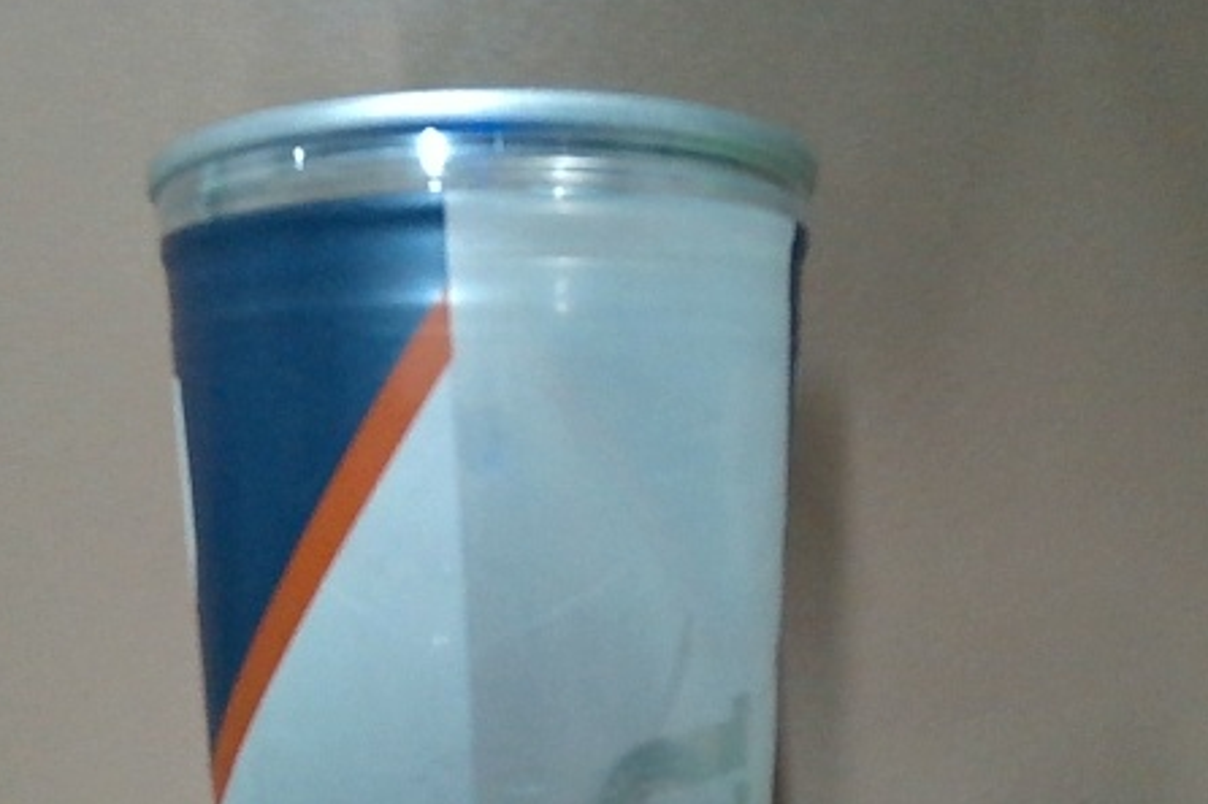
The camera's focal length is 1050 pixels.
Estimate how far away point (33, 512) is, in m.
0.218
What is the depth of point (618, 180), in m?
0.089
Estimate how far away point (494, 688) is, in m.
0.095
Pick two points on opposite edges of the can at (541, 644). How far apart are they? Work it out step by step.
Actual size ≈ 5.8 cm
Edges: (201, 644), (775, 644)
Size in the image = 775 - 201 = 574 px
